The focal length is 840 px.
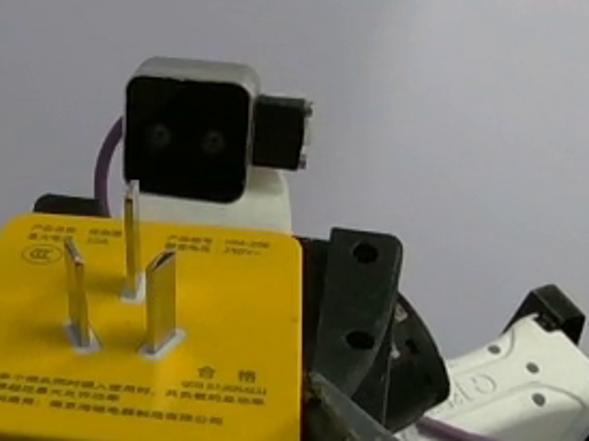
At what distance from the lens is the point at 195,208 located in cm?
28.0

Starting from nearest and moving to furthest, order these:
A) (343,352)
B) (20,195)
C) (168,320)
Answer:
(168,320) < (343,352) < (20,195)

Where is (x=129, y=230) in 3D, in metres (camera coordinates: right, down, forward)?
(-0.029, 0.002, 0.145)

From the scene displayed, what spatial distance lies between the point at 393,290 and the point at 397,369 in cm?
8.8

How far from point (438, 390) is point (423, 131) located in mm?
542

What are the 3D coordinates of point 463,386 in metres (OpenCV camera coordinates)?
(0.086, 0.086, 0.446)

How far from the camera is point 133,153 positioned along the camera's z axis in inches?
10.81

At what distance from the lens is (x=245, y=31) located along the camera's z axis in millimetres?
833

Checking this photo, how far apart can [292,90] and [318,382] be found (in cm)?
72.1

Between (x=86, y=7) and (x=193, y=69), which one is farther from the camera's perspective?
(x=86, y=7)

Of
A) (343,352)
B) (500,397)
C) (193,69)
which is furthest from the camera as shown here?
(500,397)

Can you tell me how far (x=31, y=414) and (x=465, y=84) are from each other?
0.775 m

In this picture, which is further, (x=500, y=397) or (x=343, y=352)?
(x=500, y=397)

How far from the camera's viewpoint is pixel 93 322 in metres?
0.139

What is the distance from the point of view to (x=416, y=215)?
848 millimetres

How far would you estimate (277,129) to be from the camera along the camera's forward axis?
11.07 inches

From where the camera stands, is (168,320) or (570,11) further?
(570,11)

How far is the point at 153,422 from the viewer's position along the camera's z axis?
0.401 ft

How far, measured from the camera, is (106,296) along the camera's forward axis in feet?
0.475

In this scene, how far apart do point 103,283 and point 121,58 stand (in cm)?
71.0

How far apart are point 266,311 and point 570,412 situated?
0.353 m

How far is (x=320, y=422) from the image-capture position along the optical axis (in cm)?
12.1

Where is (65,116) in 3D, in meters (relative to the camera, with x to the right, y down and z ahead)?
(-0.227, -0.104, 0.818)
